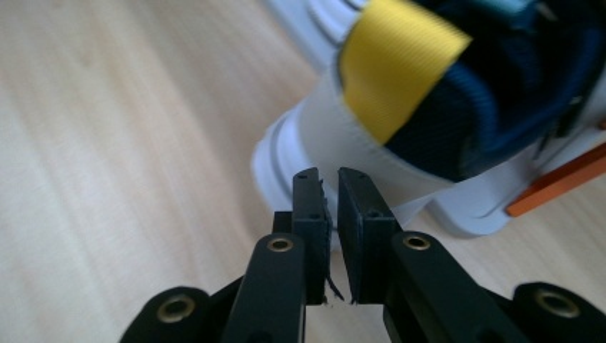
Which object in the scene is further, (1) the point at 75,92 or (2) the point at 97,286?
(1) the point at 75,92

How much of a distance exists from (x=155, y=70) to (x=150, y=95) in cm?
1.7

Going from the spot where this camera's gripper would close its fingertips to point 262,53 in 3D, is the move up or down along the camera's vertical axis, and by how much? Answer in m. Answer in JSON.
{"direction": "up", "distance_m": 0.084}

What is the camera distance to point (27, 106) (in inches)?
6.65

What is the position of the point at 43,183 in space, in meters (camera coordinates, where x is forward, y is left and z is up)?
(0.157, 0.132, -0.006)

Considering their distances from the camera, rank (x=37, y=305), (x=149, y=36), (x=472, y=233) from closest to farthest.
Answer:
(x=37, y=305) < (x=472, y=233) < (x=149, y=36)

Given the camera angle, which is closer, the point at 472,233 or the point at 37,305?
the point at 37,305

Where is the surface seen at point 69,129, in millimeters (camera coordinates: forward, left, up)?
(168, 127, 23)

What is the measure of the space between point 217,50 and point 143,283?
143 millimetres

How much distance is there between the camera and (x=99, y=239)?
153 mm

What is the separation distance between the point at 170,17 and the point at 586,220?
0.301 metres

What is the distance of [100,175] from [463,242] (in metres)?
0.207

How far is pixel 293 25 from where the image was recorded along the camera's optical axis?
0.694 ft

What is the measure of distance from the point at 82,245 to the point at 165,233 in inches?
1.52

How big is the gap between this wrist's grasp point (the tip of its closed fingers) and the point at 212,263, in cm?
8.1

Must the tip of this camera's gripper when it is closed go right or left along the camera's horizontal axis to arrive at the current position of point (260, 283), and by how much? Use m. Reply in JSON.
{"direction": "left", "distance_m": 0.017}

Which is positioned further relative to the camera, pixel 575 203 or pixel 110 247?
pixel 575 203

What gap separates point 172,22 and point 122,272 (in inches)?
6.10

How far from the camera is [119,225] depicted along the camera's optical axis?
15.7cm

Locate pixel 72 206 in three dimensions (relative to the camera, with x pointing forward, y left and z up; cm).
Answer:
(15.6, 11.7, -1.8)

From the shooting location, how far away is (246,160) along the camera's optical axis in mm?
178

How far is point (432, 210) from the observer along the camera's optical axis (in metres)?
0.183

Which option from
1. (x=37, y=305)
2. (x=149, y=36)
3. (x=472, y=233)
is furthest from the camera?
(x=149, y=36)

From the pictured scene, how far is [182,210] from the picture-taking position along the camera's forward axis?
0.164 metres

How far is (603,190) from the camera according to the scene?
0.209 meters

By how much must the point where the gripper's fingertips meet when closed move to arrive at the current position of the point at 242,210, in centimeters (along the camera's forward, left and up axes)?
(5.6, 4.1, -1.5)

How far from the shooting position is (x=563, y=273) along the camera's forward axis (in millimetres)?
185
